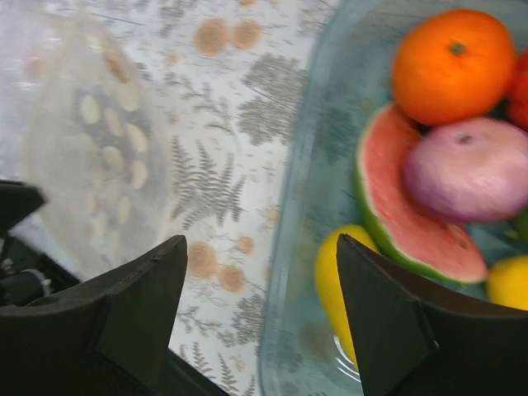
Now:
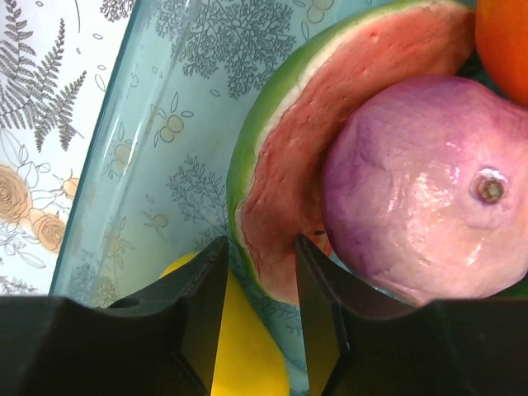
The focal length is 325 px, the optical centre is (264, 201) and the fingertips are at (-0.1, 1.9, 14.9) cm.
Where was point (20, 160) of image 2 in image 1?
[209, 236]
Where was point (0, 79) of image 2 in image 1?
[197, 192]
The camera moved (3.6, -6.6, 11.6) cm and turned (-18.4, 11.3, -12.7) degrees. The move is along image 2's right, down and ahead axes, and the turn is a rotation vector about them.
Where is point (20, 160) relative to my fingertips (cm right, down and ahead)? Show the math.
Match in image 1: (209, 236)
Lens distortion: small
With the camera's turn undone = (209, 236) rotated by (18.4, -11.3, 12.7) degrees = (143, 108)
Parallax in x = 143 - 20 = 123 px
Pixels from centre = 143 - 264 = -121 px
Depth = (focal length · move right - pixels from centre · move ahead) / parallax = (325 · 3.6 - (-121) · 11.6) / 123 = (1170 - (-1403.6)) / 123 = 2573.6 / 123 = 20.9 cm
Right of the camera ≈ -15.9 cm
Down from the camera ≈ -2.7 cm
Offset = (right, down, depth) - fingertips = (-15.9, -2.7, 20.9) - (-0.1, 1.9, 14.9) = (-15.8, -4.6, 6.0) cm
Would the fingertips close on that exact spot? no
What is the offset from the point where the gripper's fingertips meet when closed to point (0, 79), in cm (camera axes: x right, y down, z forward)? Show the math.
Match in image 1: (197, 192)
Lens distortion: small
With the camera's turn undone = (197, 192) rotated by (18.4, -11.3, 12.7) degrees = (135, 54)
Parallax in x = 135 - 0 = 135 px
Pixels from centre = 135 - 264 = -129 px
Depth = (focal length · move right - pixels from centre · move ahead) / parallax = (325 · 3.6 - (-129) · 11.6) / 135 = (1170 - (-1496.4)) / 135 = 2666.4 / 135 = 19.8 cm
Right of the camera ≈ -16.3 cm
Down from the camera ≈ -7.5 cm
Offset = (right, down, depth) - fingertips = (-16.3, -7.5, 19.8) - (-0.1, 1.9, 14.9) = (-16.2, -9.4, 4.9) cm
Would the fingertips close on that exact spot? no
